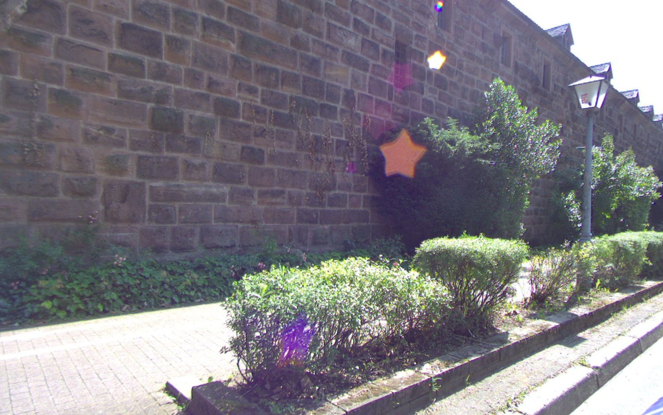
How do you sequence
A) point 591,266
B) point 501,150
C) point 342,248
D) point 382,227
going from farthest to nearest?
point 501,150
point 382,227
point 342,248
point 591,266

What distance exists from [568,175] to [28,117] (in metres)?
19.1

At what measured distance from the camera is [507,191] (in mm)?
11892

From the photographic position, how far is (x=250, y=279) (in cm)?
632

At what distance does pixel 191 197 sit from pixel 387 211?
5364 mm

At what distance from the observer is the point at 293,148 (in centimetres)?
891

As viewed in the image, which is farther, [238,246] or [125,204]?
[238,246]

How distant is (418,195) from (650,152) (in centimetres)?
3129

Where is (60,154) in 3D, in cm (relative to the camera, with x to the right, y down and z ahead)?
(-400, -75, 596)

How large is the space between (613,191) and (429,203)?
12.0 meters

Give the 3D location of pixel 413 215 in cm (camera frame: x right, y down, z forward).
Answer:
(232, 23, 1175)

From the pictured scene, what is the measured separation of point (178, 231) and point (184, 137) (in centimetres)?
159

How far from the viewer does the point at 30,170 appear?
573 cm

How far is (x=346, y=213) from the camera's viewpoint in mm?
10009

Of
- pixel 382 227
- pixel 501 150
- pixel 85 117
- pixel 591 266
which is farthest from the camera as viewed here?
pixel 501 150

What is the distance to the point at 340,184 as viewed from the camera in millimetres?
9886

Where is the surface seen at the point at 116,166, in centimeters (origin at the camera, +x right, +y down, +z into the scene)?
(-342, -62, 644)

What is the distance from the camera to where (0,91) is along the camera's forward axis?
5495 mm

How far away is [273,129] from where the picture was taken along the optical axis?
28.0ft

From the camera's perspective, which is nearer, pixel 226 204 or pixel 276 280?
pixel 276 280

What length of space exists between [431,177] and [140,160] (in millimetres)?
6917

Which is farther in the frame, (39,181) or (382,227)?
(382,227)

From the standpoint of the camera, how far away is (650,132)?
32363 mm
